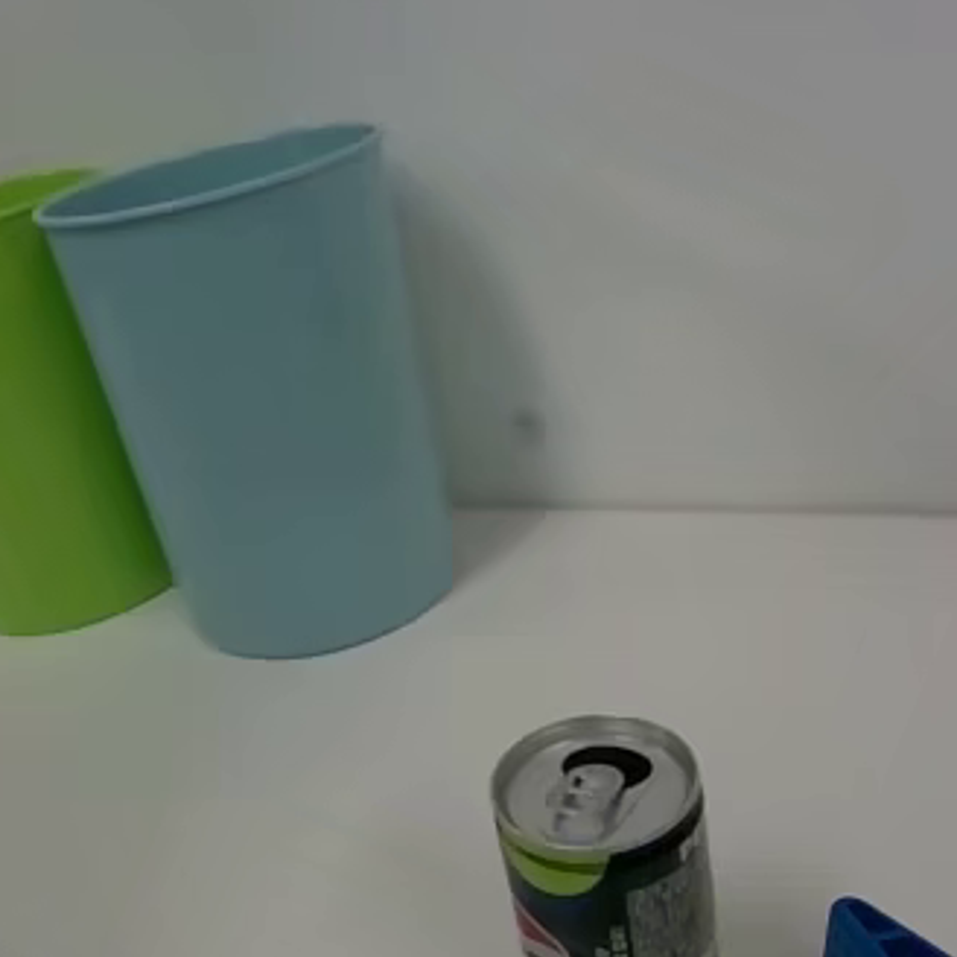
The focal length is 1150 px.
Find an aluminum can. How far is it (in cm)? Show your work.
Location: (611, 920)
Edge pixels: (518, 931), (712, 903)
Size in the image = sqrt((712 - 518)**2 + (931 - 903)**2) = 196 px
Real size ~ 4.9 cm
Distance = focal length * real size / size in the image = 1150 * 4.9 / 196 = 28.8 cm
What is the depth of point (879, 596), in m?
0.515
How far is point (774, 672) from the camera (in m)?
0.481
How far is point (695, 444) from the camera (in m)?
0.600
